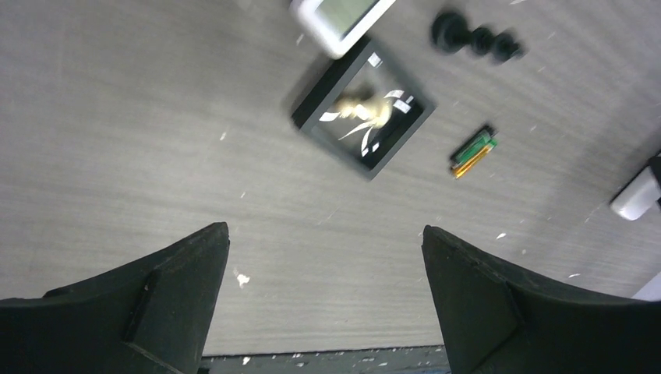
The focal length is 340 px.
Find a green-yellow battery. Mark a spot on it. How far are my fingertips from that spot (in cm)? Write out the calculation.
Where the fingertips would meet: at (323, 229), depth ≈ 14.9 cm
Green-yellow battery: at (473, 152), depth ≈ 27.4 cm
Forward = object depth - fingertip depth = 27.4 - 14.9 = 12.5 cm
Right of the fingertips ≈ 12.0 cm
Down from the fingertips ≈ -4.7 cm
Straight-line distance = sqrt(forward^2 + right^2 + down^2) = sqrt(12.5^2 + 12.0^2 + (-4.7)^2) = 18.0 cm
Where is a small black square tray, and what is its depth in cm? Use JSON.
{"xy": [362, 117], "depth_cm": 21.4}
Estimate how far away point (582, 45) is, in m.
0.263
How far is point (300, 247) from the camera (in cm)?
27.8
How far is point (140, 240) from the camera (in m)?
0.224
